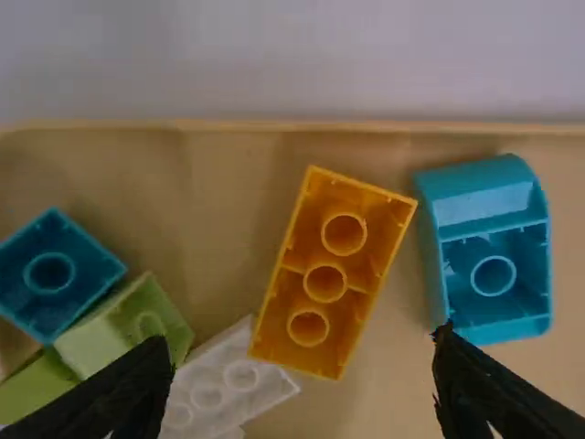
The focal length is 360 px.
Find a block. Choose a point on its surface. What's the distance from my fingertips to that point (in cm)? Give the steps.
Where the fingertips would meet: pixel (302, 352), depth ~ 9.5 cm
Block: pixel (348, 226), depth ~ 11.2 cm
Ahead = object depth - fingertip depth = 11.2 - 9.5 = 1.7 cm
Right of the fingertips ~ 1.5 cm
Down from the fingertips ~ -3.3 cm
Distance = sqrt(ahead**2 + right**2 + down**2) = sqrt(1.7**2 + 1.5**2 + (-3.3)**2) = 4.0 cm
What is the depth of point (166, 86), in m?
0.121
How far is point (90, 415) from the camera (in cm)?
6.1
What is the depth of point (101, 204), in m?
0.132
